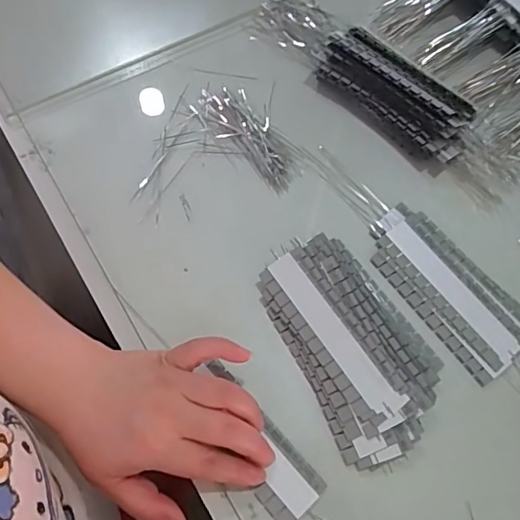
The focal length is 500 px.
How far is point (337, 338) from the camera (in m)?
0.361
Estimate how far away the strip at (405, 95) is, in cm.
44.5
